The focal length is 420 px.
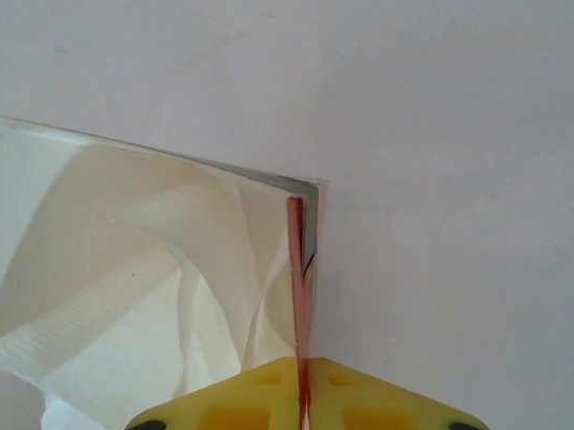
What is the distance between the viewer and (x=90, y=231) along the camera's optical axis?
0.252m

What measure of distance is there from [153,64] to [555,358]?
0.292 metres

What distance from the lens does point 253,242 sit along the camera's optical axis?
0.785 ft

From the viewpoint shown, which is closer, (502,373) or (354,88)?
(502,373)

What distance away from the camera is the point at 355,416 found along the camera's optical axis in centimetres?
7.0

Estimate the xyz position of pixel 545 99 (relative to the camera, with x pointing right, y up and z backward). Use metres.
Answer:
(0.155, 0.070, -0.246)

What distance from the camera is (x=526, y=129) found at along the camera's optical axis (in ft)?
0.800

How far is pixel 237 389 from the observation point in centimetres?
7.3

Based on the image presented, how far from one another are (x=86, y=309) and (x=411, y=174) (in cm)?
20.5

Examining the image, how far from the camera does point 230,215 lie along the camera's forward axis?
244 mm

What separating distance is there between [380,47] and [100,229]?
20.3cm

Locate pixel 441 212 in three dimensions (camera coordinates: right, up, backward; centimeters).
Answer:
(9.0, 0.1, -23.9)

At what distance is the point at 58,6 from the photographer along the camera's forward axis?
0.277m

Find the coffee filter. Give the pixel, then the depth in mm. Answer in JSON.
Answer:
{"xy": [121, 281], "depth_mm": 244}

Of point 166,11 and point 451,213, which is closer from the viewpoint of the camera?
point 451,213

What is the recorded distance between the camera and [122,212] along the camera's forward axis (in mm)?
252

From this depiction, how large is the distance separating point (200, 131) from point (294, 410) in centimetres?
21.4
